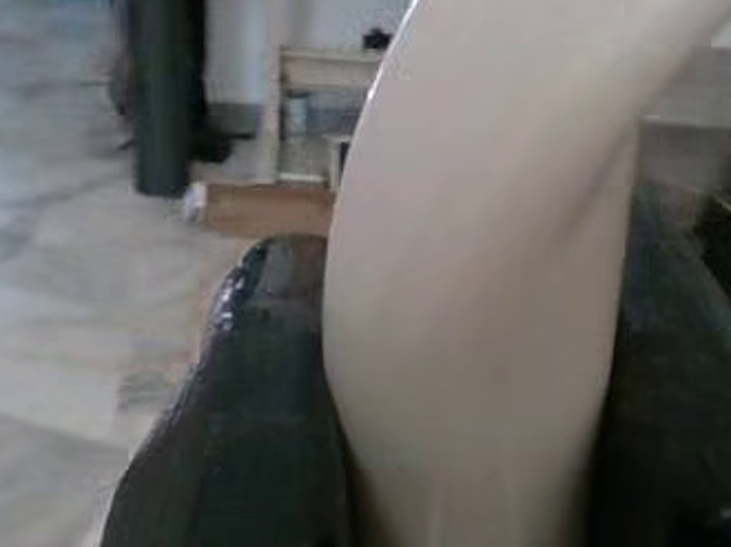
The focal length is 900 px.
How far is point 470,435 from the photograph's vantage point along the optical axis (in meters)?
0.06

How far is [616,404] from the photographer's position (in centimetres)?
6.7

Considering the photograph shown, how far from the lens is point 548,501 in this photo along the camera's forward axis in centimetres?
6.6

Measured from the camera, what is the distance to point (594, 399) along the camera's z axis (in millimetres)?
64

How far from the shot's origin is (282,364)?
6.9cm

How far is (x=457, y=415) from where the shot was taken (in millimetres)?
60

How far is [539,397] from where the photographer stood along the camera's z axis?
0.06 m

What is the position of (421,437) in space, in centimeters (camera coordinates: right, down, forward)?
(0.4, 1.1, 6.2)

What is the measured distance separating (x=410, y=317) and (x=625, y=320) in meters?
0.02

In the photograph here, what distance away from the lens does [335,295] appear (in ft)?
0.21

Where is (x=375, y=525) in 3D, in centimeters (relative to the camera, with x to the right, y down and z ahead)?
(0.1, 1.9, 6.8)

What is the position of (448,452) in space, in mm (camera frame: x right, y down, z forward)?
(6, 12, 62)

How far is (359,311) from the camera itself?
0.198 ft
